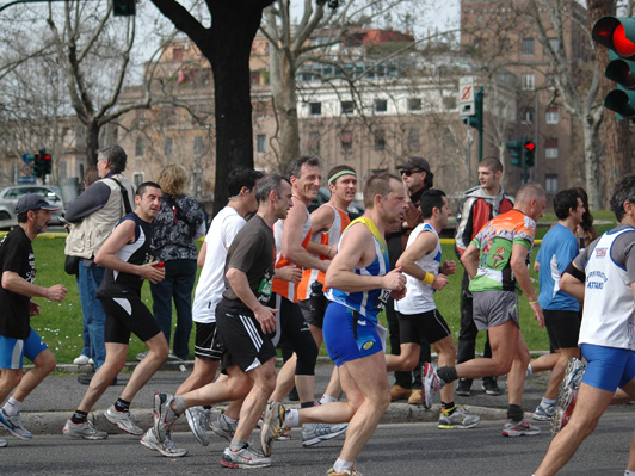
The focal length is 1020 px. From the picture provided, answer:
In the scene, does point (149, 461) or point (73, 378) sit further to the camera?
point (73, 378)

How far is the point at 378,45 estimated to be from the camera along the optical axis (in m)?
34.0

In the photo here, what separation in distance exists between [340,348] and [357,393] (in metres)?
0.33

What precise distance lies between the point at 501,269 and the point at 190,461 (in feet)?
9.71

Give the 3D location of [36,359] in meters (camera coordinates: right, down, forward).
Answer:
(-2.18, 0.94, 7.87)

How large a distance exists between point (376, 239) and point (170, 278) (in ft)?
16.3

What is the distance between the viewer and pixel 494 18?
30845 mm

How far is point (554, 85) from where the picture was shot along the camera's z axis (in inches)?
1545

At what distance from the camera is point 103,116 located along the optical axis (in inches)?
1502

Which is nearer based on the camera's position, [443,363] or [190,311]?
[443,363]

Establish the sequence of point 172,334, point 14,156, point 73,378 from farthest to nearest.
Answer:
point 14,156
point 172,334
point 73,378

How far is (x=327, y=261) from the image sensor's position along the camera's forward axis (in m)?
8.16

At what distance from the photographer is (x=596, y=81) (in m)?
35.7

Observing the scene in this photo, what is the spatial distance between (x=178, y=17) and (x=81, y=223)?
8.94m

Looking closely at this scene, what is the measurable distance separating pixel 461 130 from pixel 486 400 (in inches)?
2400

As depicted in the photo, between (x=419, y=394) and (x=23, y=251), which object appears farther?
(x=419, y=394)

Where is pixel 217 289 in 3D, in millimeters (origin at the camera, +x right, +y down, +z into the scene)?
(-748, 385, 7632)

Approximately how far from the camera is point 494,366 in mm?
8188

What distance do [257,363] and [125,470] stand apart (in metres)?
1.11

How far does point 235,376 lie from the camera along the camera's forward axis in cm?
712

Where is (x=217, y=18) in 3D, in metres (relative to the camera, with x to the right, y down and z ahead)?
(-1.71, -3.77, 17.47)

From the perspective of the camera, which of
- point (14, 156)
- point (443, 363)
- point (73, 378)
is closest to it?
point (443, 363)

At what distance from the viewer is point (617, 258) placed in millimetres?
5956
